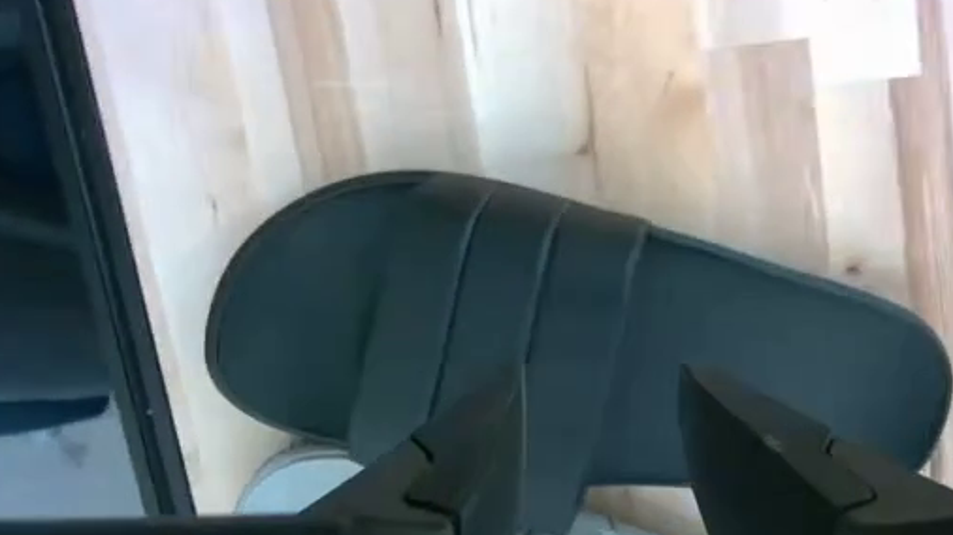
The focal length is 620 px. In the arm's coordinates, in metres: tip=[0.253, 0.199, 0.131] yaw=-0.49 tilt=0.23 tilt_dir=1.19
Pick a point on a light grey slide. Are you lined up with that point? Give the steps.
Light grey slide: pixel (317, 479)
Where the gripper would land: (598, 295)
Gap right in the picture ≈ -0.106 m
Gap up in the picture ≈ -0.075 m
Picture right, in the arm's axes = (cos(yaw), sin(yaw)) = (cos(-0.49), sin(-0.49)) = (0.882, -0.471)
Picture up, in the arm's axes = (-sin(yaw), cos(yaw)) = (0.471, 0.882)
Move = gap right · picture right + gap up · picture up = -0.106 · (0.882, -0.471) + (-0.075) · (0.471, 0.882) = (-0.129, -0.016) m
New position = tip + move = (0.253, 0.199) + (-0.129, -0.016) = (0.124, 0.183) m
Distance to move = √((-0.129)² + (-0.016)²) = 0.130 m
Lined up (within 0.02 m)? 0.130 ≥ 0.02, so no
